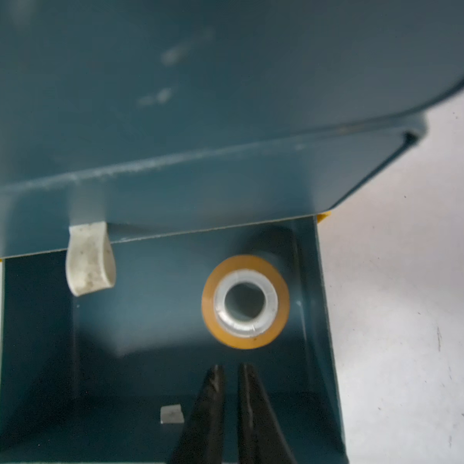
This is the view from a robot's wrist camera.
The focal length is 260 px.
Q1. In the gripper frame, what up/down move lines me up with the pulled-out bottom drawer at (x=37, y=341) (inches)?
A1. It's 1.9 in down.

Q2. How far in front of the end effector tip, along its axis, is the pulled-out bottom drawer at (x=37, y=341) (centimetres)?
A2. 6.0 cm from the fingertips.

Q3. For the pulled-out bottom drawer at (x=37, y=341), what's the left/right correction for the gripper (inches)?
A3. Around 5.1 in to the left.

